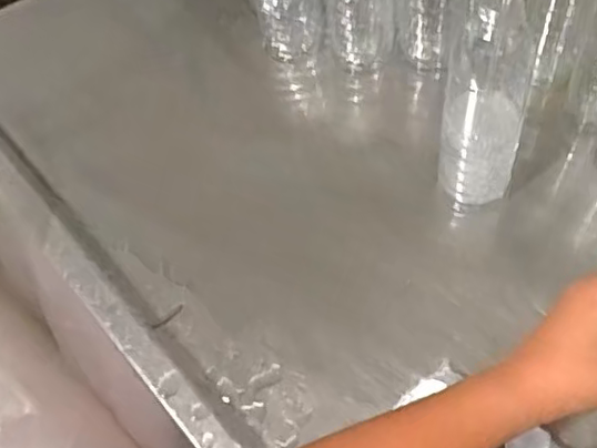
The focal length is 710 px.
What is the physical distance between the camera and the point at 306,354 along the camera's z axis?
557mm

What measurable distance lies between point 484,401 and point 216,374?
235mm

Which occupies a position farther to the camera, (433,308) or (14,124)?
(14,124)

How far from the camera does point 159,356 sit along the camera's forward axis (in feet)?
1.820

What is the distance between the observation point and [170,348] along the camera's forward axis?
22.01 inches

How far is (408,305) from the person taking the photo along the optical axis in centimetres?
56.9

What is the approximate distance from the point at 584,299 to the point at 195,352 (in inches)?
11.76

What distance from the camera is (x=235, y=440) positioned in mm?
515

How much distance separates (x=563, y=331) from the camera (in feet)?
1.284

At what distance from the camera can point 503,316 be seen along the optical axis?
54.7cm

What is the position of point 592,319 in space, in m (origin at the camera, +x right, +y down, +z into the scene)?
(0.171, 0.056, 0.391)

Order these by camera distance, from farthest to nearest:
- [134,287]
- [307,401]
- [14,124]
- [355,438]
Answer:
1. [14,124]
2. [134,287]
3. [307,401]
4. [355,438]

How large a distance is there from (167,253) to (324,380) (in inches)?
6.86

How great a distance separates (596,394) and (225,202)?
359 mm

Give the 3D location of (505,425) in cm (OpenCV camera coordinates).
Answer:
(11.4, 11.2, 37.5)

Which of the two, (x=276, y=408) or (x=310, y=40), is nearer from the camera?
(x=276, y=408)

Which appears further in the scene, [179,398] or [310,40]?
[310,40]

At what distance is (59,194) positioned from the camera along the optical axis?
2.097 feet

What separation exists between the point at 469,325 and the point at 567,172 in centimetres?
23.4

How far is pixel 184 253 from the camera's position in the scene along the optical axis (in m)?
0.611

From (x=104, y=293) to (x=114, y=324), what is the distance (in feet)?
0.093

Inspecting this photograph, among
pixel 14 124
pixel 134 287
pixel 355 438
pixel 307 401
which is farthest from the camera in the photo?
pixel 14 124

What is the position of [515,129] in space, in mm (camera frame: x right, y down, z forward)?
(169, -74, 537)
